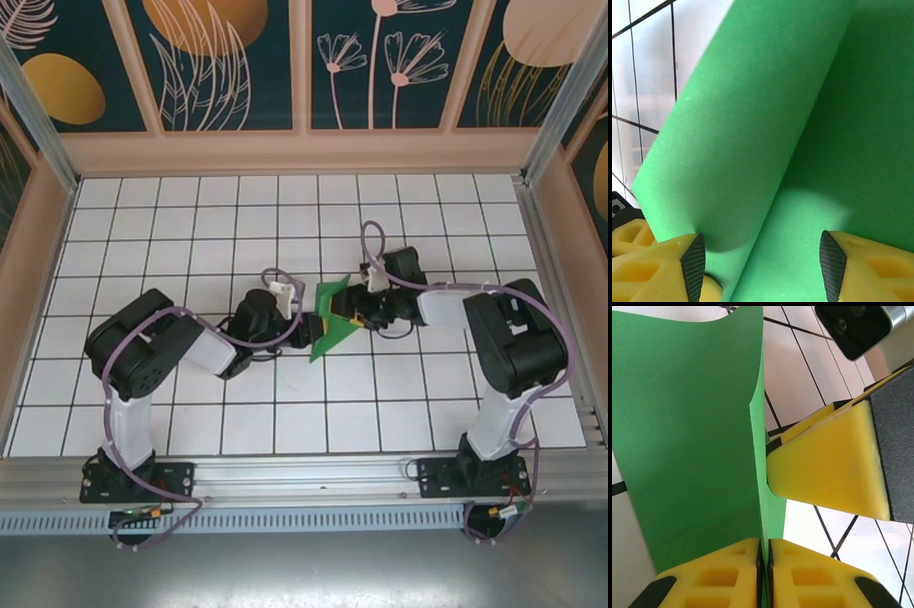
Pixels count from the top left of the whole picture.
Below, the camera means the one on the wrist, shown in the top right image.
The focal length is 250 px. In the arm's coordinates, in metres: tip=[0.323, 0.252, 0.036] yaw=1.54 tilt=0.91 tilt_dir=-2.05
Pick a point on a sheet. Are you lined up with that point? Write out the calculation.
Sheet: at (858, 113)
Going straight down, the gripper lands at: (803, 227)
Gap right in the picture: about 0.025 m
Gap up in the picture: about 0.048 m
Picture right, in the arm's axes = (cos(yaw), sin(yaw)) = (cos(1.54), sin(1.54)) = (0.031, 1.000)
Picture up, in the arm's axes = (-sin(yaw), cos(yaw)) = (-1.000, 0.031)
Move = gap right * picture right + gap up * picture up = 0.025 * (0.031, 1.000) + 0.048 * (-1.000, 0.031) = (-0.047, 0.026) m
New position = tip + move = (0.323, 0.252) + (-0.047, 0.026) = (0.276, 0.278) m
Distance to move = sqrt((-0.047)^2 + 0.026^2) = 0.054 m
Lined up (within 0.02 m)? 0.054 >= 0.02, so no
